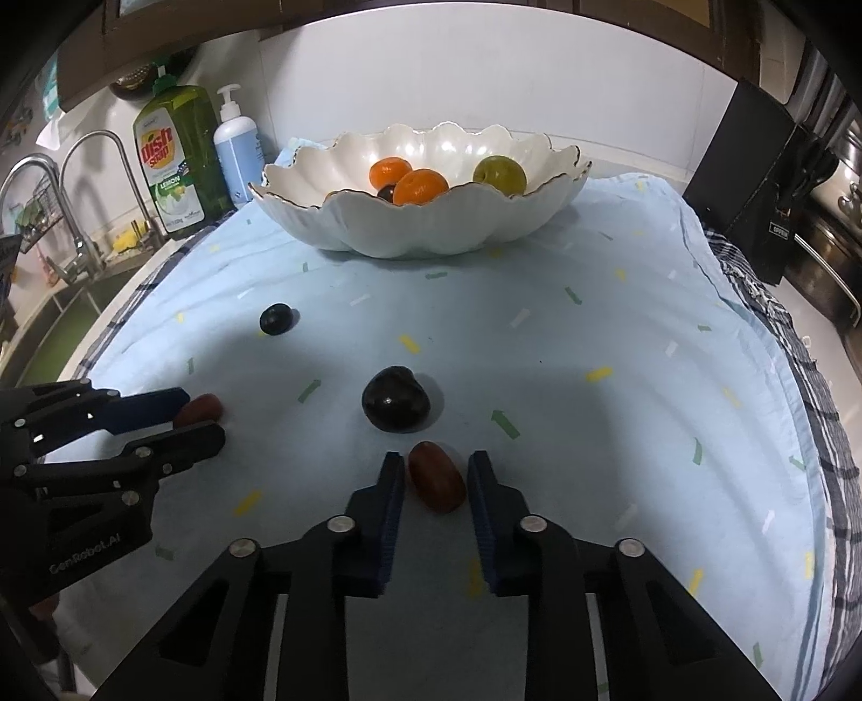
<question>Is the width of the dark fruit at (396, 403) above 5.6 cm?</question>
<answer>No</answer>
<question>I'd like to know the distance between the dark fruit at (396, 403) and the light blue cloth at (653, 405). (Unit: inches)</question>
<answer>4.8 in</answer>
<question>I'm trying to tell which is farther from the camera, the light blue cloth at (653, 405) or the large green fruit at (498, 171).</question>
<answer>The large green fruit</answer>
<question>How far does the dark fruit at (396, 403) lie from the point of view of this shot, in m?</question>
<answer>0.129 m</answer>
